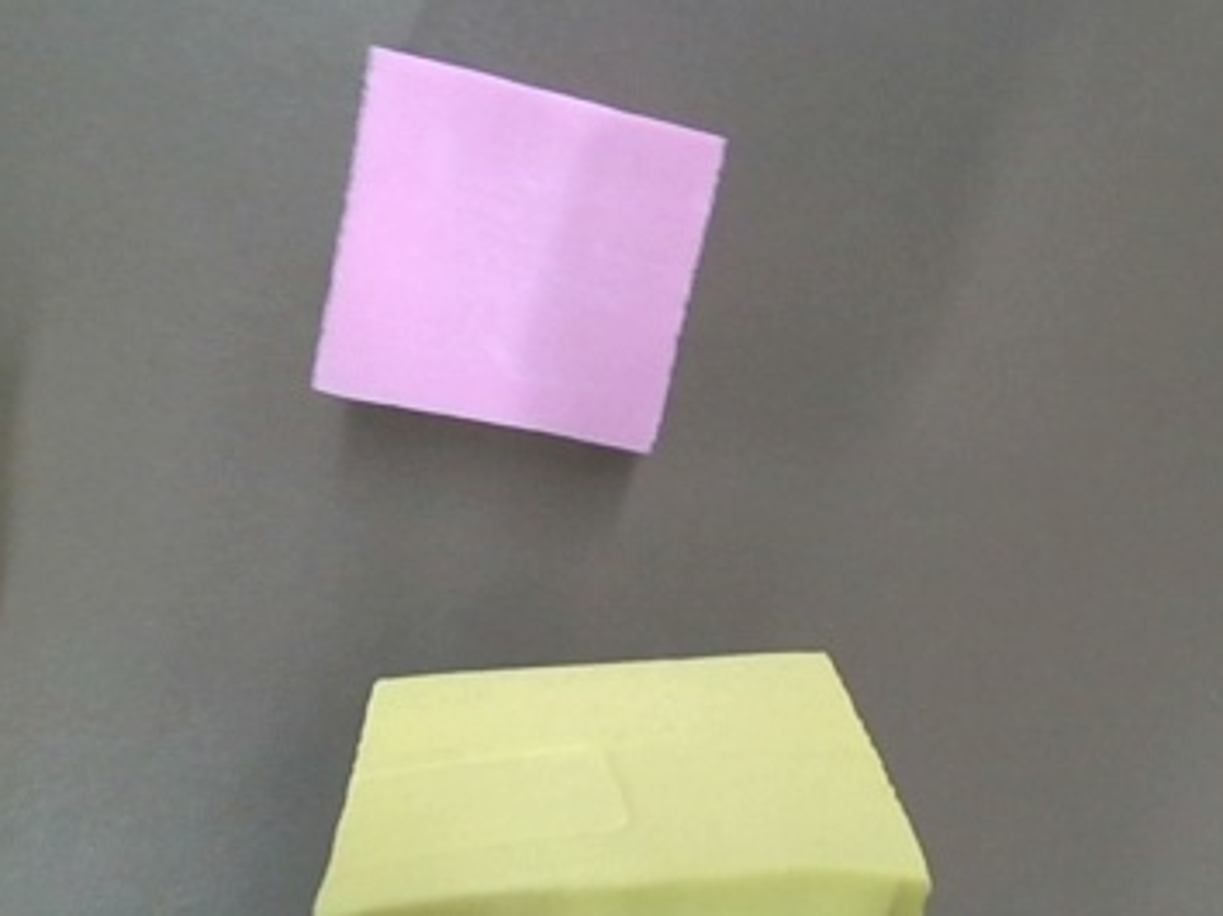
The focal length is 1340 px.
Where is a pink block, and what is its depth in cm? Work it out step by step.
Location: (523, 226)
Edges: (348, 219), (685, 294)
Size in the image = √((685 − 348)² + (294 − 219)²) = 345 px
Actual size ≈ 5.9 cm
Depth = focal length × actual size / size in the image = 1340 × 5.9 / 345 = 22.9 cm
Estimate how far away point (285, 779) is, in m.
0.306
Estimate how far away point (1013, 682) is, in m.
0.334
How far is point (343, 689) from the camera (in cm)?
30.4
